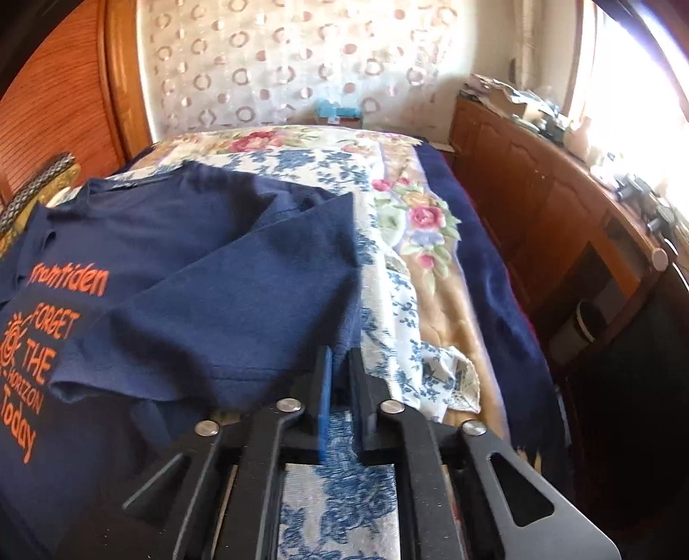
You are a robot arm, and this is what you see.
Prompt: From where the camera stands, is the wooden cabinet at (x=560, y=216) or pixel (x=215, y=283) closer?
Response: pixel (x=215, y=283)

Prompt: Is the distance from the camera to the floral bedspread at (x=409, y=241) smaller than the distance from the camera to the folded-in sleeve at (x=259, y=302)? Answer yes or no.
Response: no

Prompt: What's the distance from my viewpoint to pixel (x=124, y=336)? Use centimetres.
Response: 9.8 centimetres

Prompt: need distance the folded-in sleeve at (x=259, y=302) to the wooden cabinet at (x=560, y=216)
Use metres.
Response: 1.136 metres

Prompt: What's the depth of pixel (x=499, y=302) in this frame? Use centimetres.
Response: 48.0 centimetres

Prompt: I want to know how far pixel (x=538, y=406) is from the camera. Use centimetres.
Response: 32.5 centimetres

